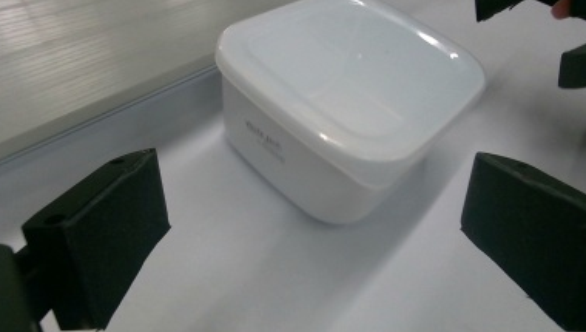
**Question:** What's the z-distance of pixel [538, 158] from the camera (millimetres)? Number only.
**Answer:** 248

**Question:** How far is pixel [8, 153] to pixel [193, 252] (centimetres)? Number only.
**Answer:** 10.8

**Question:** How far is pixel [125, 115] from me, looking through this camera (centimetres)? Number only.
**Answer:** 20.8

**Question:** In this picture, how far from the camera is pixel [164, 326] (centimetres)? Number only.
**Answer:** 13.8

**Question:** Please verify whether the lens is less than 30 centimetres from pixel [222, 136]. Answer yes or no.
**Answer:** yes

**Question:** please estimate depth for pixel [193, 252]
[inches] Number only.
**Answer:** 6.3

